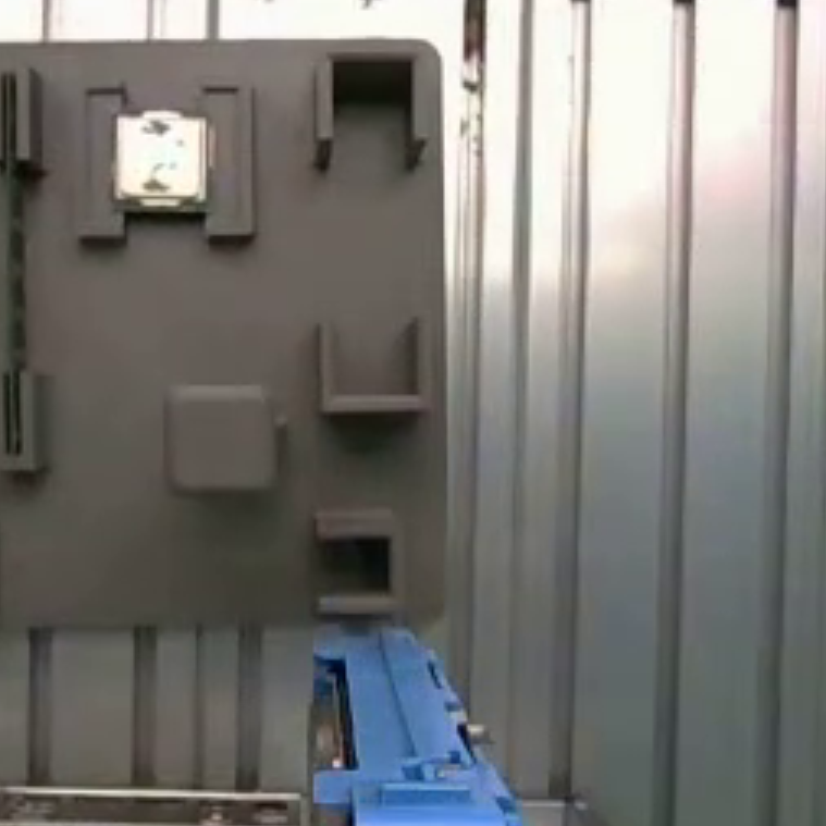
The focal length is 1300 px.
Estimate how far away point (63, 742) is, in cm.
49.2
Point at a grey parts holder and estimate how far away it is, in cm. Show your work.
Location: (204, 272)
Opposite edges: (164, 44), (164, 625)
Size in the image = 625 - 44 = 581 px
True size ≈ 21.6 cm
Depth = focal length * true size / size in the image = 1300 * 21.6 / 581 = 48.3 cm
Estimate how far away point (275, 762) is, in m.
0.493
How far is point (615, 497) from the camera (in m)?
0.494
